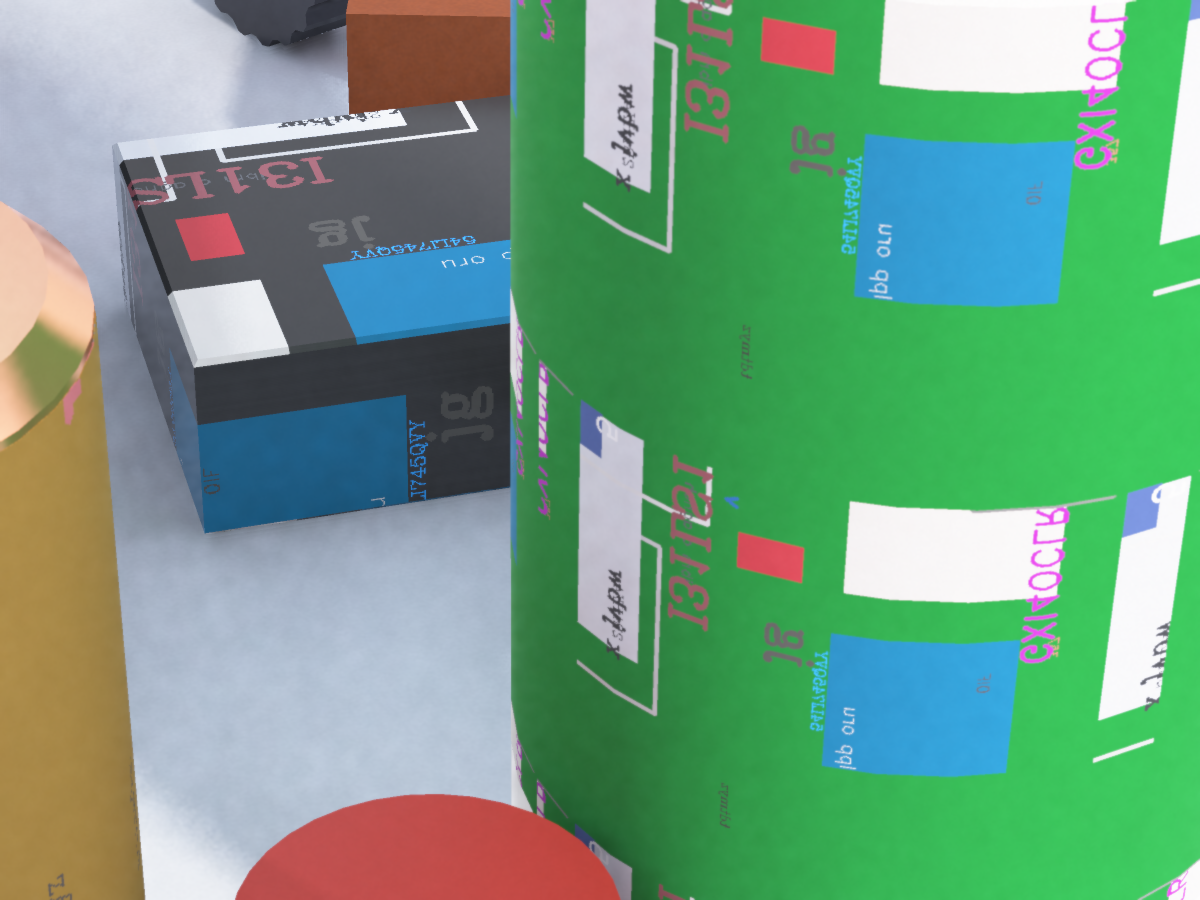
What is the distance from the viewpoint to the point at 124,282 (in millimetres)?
527

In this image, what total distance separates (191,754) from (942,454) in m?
0.165

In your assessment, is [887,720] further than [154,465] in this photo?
No

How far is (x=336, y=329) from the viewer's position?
46.6cm

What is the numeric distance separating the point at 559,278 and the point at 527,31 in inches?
0.98

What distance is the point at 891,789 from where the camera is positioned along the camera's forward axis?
32.0cm

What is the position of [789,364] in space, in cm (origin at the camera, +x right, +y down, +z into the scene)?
(1.8, -0.8, 29.6)

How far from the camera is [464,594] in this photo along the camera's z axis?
1.518 feet

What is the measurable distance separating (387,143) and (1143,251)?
0.245 m

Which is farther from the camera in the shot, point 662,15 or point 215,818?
point 215,818

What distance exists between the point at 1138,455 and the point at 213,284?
0.682 feet

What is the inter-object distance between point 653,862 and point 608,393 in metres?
0.057

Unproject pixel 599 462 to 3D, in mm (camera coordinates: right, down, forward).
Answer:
(0, 1, 318)

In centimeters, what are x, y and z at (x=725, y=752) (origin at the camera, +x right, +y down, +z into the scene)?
(1.3, 3.1, 32.4)

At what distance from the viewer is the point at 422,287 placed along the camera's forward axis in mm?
476

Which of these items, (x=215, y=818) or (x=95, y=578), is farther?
(x=215, y=818)

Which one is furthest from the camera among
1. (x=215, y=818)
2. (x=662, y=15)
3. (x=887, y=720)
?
(x=215, y=818)

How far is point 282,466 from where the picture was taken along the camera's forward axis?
471 mm

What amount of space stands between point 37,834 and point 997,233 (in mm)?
109

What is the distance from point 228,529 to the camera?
0.474m

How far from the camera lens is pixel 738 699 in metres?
0.320

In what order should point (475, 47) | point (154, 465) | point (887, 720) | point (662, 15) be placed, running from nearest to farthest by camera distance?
point (662, 15) → point (887, 720) → point (154, 465) → point (475, 47)

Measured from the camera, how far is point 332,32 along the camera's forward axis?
0.623 metres
